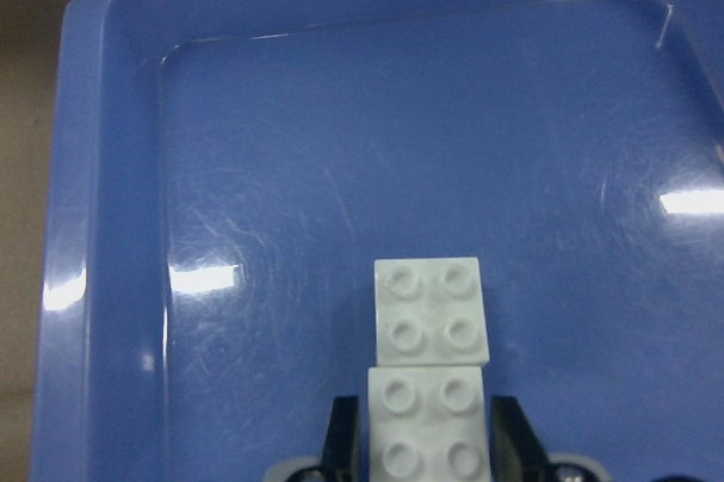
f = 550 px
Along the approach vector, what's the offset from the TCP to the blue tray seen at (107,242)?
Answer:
~0.014 meters
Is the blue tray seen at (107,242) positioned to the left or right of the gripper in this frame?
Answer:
left
